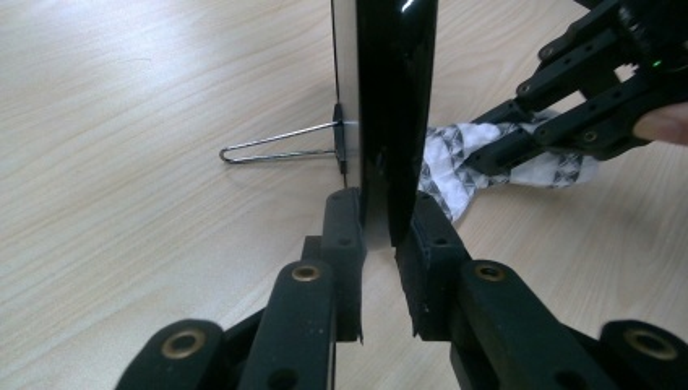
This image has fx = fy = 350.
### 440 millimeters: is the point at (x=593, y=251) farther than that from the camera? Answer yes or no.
no

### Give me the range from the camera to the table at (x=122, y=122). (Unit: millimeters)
215 millimeters

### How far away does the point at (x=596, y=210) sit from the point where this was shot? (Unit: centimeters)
24.6 centimeters

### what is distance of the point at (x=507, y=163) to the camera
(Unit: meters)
0.198 meters

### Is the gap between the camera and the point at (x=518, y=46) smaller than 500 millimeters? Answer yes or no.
yes

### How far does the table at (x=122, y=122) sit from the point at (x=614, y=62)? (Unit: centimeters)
27.7 centimeters

